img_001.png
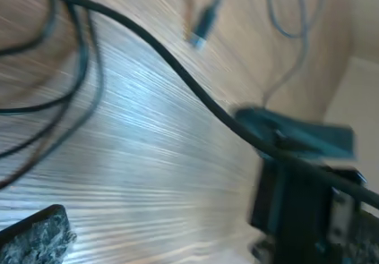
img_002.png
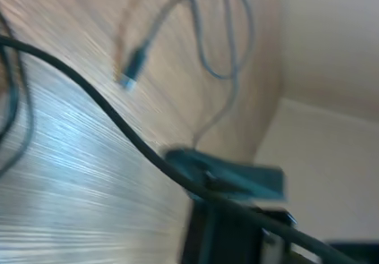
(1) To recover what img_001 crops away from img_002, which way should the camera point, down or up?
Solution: Up.
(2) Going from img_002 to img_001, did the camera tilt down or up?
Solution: Down.
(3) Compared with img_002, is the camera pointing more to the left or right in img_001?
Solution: Left.
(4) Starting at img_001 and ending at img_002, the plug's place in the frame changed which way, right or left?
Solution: Left.
